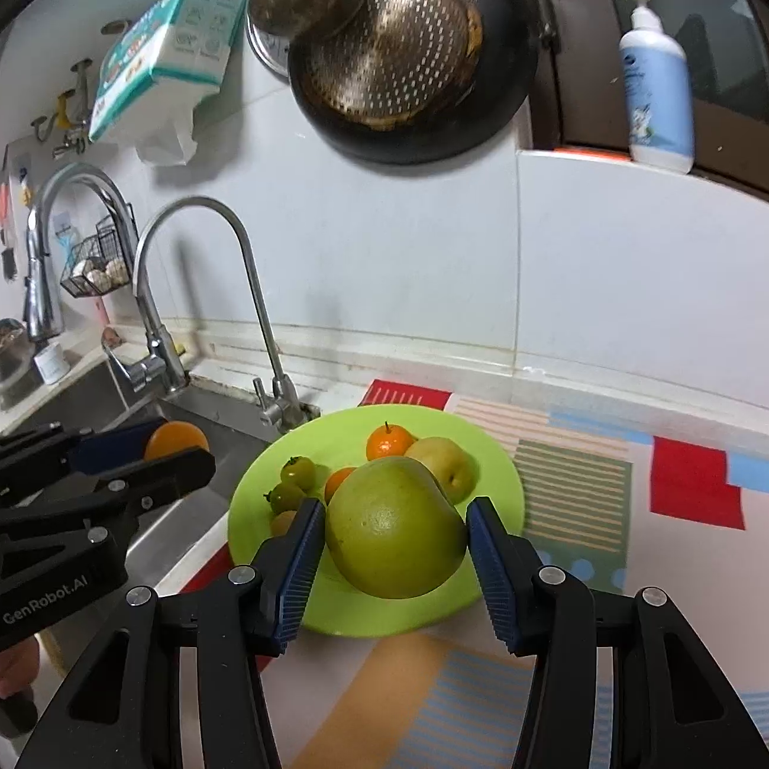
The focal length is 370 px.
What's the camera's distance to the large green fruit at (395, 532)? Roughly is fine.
0.10 metres
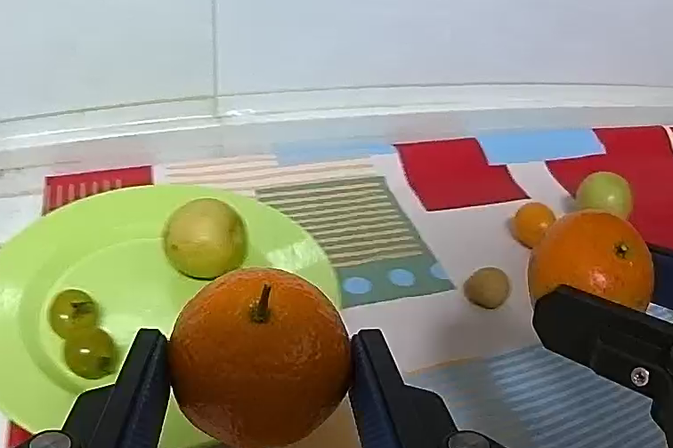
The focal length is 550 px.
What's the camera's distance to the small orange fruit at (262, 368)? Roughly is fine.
0.10 metres
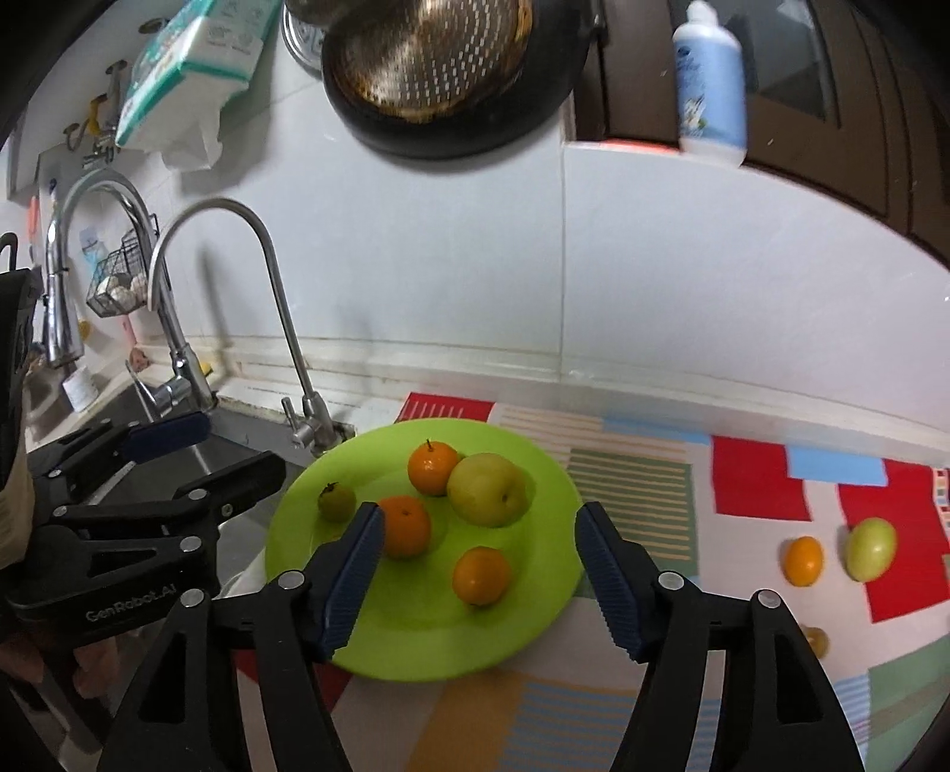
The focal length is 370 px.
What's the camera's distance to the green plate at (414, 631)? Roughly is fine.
0.17 metres
